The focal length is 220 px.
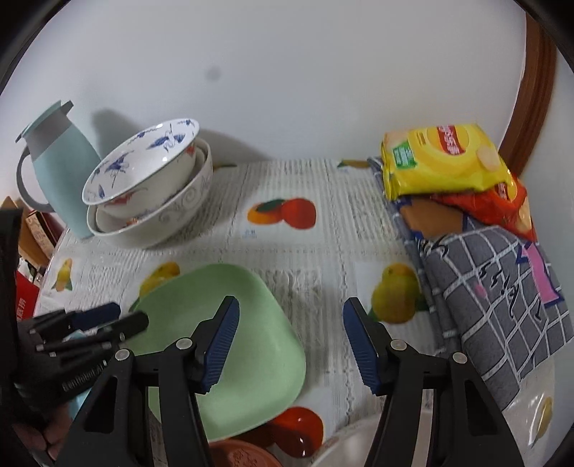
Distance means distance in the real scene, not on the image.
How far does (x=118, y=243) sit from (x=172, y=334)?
121 millimetres

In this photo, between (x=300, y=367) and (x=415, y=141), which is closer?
(x=300, y=367)

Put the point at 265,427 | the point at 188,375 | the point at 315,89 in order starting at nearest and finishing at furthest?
the point at 188,375 → the point at 265,427 → the point at 315,89

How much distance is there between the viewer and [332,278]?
21.3cm

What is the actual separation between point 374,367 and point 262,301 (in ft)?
0.41

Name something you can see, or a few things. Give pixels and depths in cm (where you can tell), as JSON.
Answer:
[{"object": "teal jug", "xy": [61, 169]}, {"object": "crane-painted bowl", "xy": [143, 165], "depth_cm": 27.3}, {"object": "brown dish", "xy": [239, 454]}, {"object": "wide white bowl", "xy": [172, 219], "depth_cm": 20.5}, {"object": "green square plate", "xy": [257, 347], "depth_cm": 17.7}, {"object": "folded grey cloth", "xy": [502, 295]}]

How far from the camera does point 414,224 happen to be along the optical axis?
0.23 m

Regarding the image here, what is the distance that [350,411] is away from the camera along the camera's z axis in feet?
0.46

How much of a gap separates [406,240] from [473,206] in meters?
0.12

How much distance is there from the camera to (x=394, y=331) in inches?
7.08

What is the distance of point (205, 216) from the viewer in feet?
0.89

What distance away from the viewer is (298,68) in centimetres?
23.0

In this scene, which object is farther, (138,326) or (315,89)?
(315,89)

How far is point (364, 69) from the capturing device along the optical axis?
22.6 cm

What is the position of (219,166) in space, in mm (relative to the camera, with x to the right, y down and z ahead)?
(-120, -130, 339)

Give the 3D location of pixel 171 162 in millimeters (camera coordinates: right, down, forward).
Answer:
(-118, -81, 183)

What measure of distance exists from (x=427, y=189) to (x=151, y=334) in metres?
0.34

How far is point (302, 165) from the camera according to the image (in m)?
0.33
